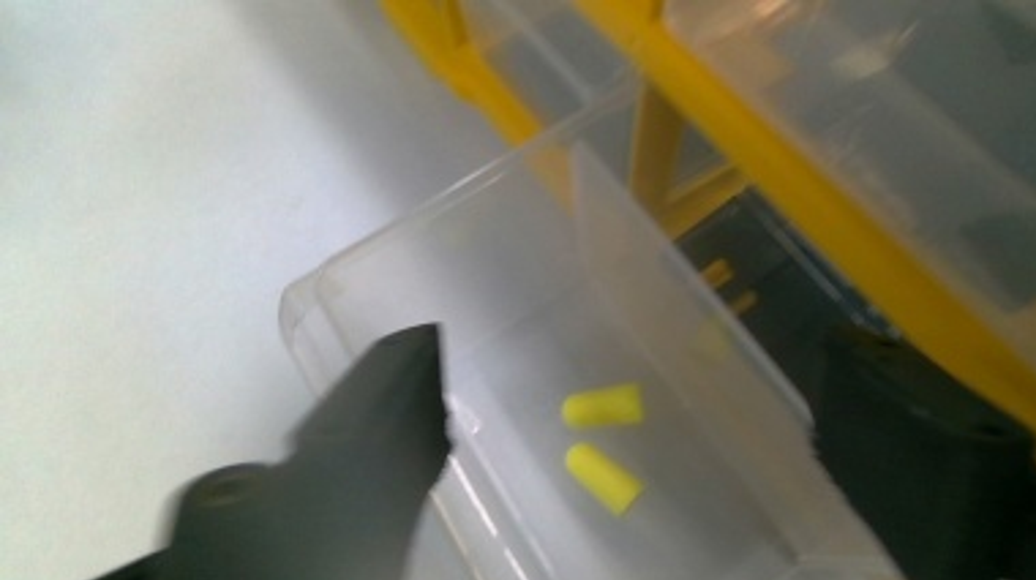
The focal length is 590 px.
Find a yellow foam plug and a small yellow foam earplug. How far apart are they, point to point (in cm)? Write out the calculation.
Yellow foam plug: at (603, 477), depth ≈ 17.4 cm
Small yellow foam earplug: at (603, 407), depth ≈ 18.4 cm
Gap across the image ≈ 1.9 cm
Depth gap = 18.4 - 17.4 = 1.0 cm
Straight-line distance = √(gap across the image² + depth gap²) = √(1.9² + 1.0²) = 2.1 cm
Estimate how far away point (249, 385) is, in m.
0.223
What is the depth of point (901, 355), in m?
0.091
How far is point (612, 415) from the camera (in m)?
0.184
